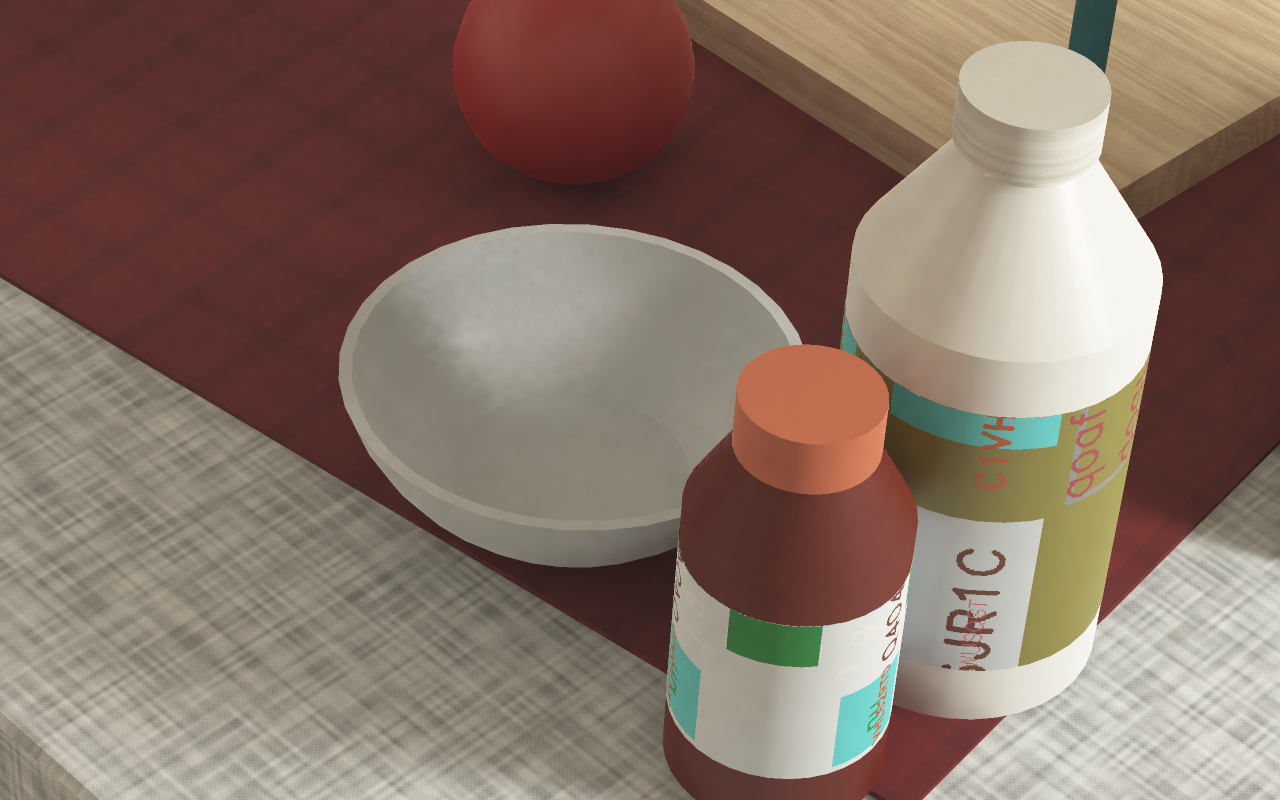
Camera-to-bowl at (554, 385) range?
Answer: 80.6 cm
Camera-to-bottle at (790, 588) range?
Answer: 66.5 cm
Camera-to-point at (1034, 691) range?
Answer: 73.7 cm
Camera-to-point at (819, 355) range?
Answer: 67.3 cm
